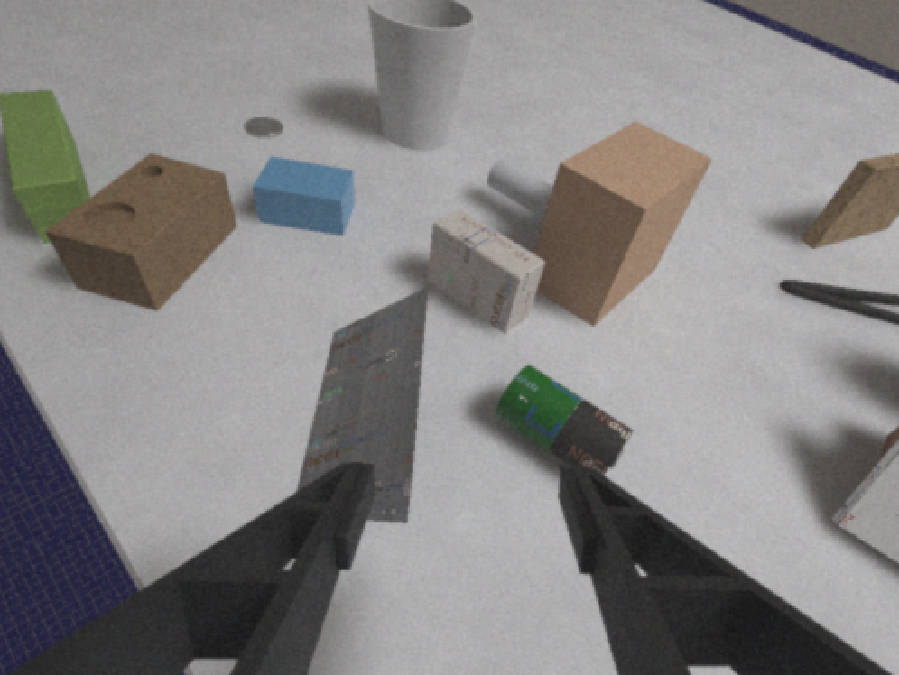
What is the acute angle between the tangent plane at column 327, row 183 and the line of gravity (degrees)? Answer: 90 deg.
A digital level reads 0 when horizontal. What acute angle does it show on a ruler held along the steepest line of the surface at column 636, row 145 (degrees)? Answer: 0 deg.
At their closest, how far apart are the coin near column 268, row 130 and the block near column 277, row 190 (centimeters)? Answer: 6 cm.
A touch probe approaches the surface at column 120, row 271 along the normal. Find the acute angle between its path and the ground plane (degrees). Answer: 0 deg.
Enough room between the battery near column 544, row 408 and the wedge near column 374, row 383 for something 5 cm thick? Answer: No.
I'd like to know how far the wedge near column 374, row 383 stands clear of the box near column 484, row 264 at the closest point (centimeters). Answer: 3 cm.
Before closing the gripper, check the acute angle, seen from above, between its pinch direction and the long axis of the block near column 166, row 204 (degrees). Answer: 77 deg.
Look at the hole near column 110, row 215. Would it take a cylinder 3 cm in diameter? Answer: No.
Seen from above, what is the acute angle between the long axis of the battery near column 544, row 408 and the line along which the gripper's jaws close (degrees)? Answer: 36 deg.
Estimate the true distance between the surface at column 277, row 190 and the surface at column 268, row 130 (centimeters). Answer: 10 cm.
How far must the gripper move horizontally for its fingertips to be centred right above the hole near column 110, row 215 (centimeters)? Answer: 21 cm.
